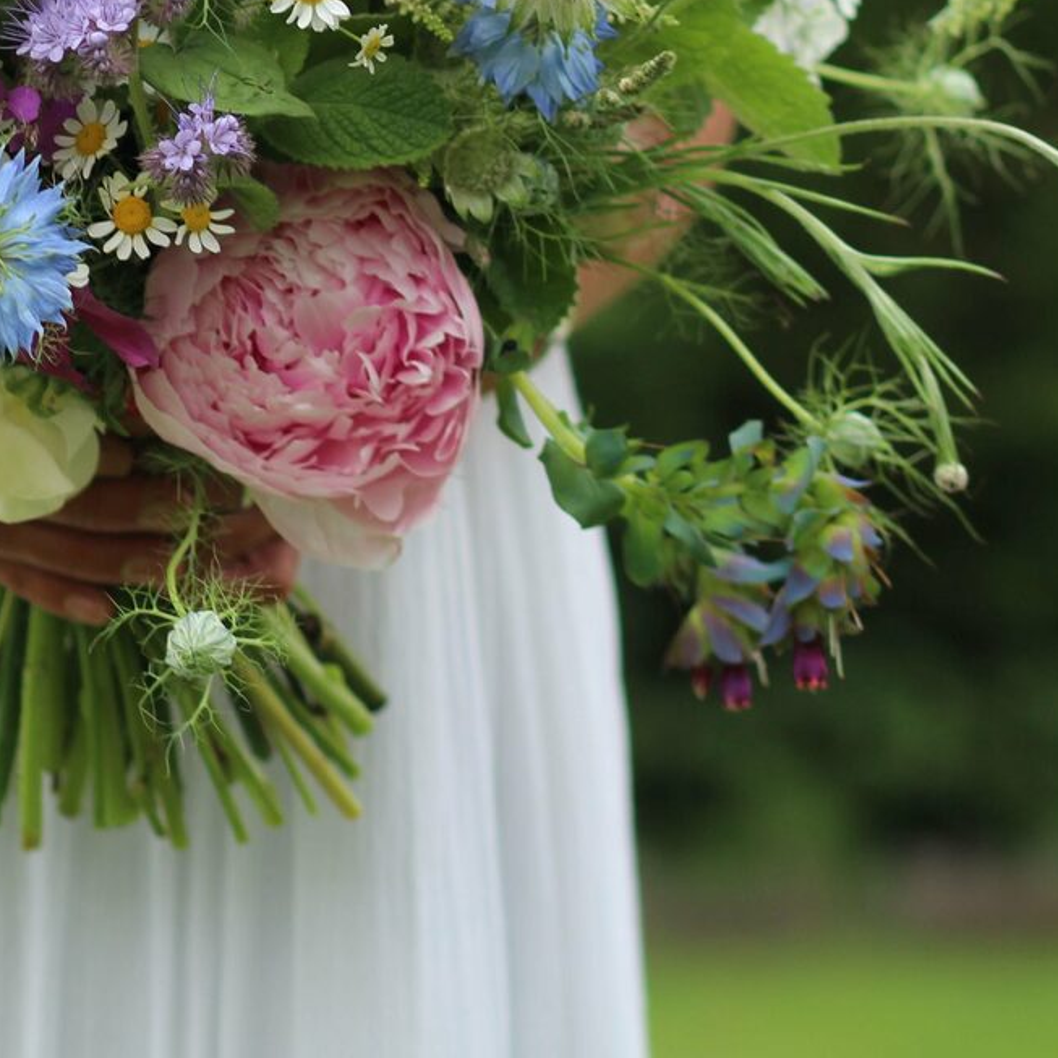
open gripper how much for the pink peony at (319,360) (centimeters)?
About 8.7 centimeters across.

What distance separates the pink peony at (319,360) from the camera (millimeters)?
Close to 1055 millimeters.

